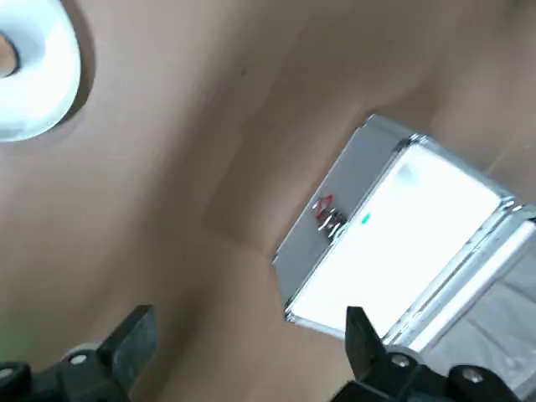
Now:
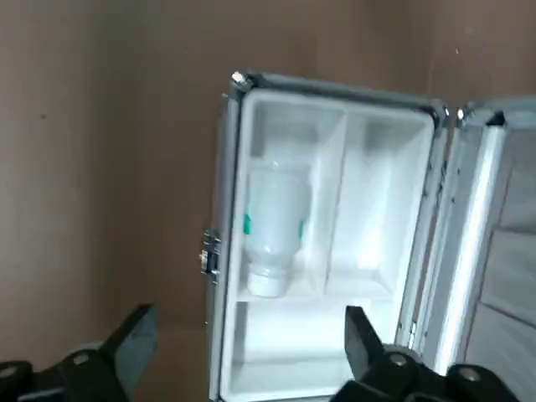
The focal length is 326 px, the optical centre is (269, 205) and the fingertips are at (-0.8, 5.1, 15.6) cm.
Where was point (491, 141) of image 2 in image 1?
[524, 230]
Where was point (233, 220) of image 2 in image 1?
[358, 210]
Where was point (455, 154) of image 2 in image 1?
[500, 228]
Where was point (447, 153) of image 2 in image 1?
[496, 225]
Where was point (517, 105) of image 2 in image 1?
out of view
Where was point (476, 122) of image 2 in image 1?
[523, 216]
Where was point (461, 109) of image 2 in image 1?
[521, 205]
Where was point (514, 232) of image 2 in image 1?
[511, 288]
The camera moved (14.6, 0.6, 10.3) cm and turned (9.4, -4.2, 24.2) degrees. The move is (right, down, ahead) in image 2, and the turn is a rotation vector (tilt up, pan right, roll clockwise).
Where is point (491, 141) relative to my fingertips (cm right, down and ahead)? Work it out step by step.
In image 1: (524, 230)
Lens distortion: small
Corrected for the turn = (524, 230) rotated by (-9.4, 4.2, -24.2) degrees = (562, 166)
Shift in x = 562 - 491 = 71 px
Pixels from centre = 562 - 269 = 293 px
Depth = (focal length · move right - pixels from centre · move ahead) / shift = (326 · 14.6 - 293 · 10.3) / 71 = (4759.6 - 3017.9) / 71 = 1741.7 / 71 = 24.5 cm
Right of the camera ≈ 16.9 cm
Down from the camera ≈ -4.9 cm
From the fingertips = (right, down, depth) - fingertips = (16.9, -4.9, 24.5) - (-0.8, 5.1, 15.6) = (17.7, -10.0, 8.9) cm
Between the fingers? no
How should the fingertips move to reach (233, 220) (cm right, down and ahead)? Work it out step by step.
In image 1: (358, 210)
Lens distortion: small
Corrected for the turn = (358, 210) rotated by (-9.4, 4.2, -24.2) degrees = (390, 220)
Shift in x = 390 - 233 = 157 px
Pixels from centre = 390 - 269 = 121 px
Depth = (focal length · move right - pixels from centre · move ahead) / shift = (326 · 14.6 - 121 · 10.3) / 157 = (4759.6 - 1246.3) / 157 = 3513.3 / 157 = 22.4 cm
Right of the camera = (x - centre x) · depth / focal length = (233 - 269) · 22.4 / 326 = -2.5 cm
Down from the camera = (y - centre y) · depth / focal length = (220 - 205) · 22.4 / 326 = 1.0 cm
From the fingertips = (right, down, depth) - fingertips = (-2.5, 1.0, 22.4) - (-0.8, 5.1, 15.6) = (-1.7, -4.1, 6.8) cm
Between the fingers? no
